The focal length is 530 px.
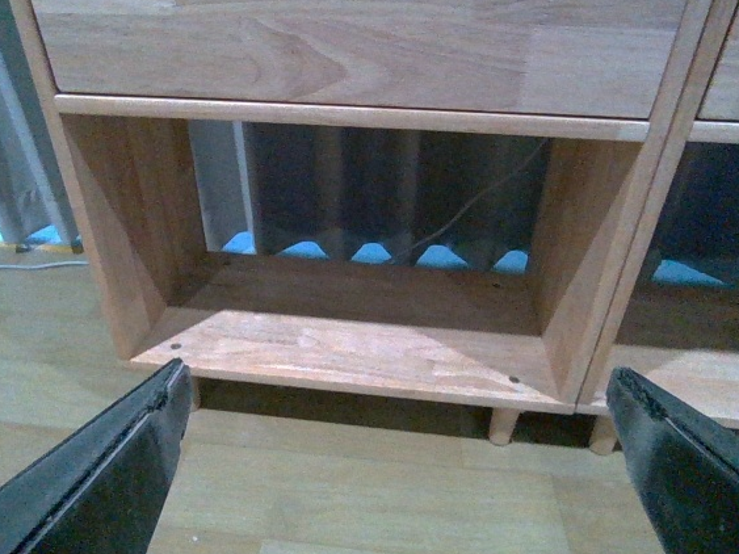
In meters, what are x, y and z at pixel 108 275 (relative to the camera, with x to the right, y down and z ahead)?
(-0.316, -0.002, 0.621)

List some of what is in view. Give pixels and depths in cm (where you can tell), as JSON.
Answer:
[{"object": "thin cable", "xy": [466, 209]}, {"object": "pale wood floor", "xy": [365, 513], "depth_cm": 64.3}]

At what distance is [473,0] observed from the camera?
410 millimetres

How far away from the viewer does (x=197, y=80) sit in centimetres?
46.7

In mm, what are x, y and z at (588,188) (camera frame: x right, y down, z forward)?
(248, -100, 600)

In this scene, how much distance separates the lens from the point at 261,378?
0.695 meters

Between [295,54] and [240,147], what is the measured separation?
43.6 centimetres

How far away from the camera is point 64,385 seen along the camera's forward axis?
2.598 ft

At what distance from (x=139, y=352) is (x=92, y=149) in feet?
0.930

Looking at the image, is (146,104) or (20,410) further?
(20,410)

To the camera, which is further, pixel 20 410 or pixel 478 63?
pixel 20 410

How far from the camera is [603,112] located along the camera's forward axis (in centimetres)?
45.0

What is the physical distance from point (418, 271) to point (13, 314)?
0.741 meters

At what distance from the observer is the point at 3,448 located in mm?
695

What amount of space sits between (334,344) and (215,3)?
45.2 centimetres

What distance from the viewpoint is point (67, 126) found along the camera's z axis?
509mm

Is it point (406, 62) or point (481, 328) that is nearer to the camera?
point (406, 62)

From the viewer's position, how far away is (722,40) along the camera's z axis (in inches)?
16.33
